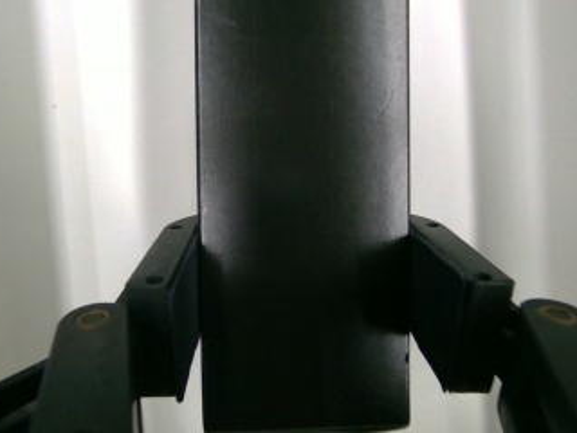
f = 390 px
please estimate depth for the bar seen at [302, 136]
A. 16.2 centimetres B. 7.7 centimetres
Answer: B
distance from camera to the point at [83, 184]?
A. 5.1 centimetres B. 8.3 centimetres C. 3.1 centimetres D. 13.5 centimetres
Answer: D
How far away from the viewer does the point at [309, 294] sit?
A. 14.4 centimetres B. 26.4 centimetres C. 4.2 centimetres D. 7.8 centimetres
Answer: D
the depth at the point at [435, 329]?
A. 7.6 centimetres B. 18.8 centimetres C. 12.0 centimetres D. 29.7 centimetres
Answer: A
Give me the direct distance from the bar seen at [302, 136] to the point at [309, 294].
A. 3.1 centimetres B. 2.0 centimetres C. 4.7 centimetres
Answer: A
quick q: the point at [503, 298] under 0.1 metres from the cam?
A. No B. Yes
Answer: B
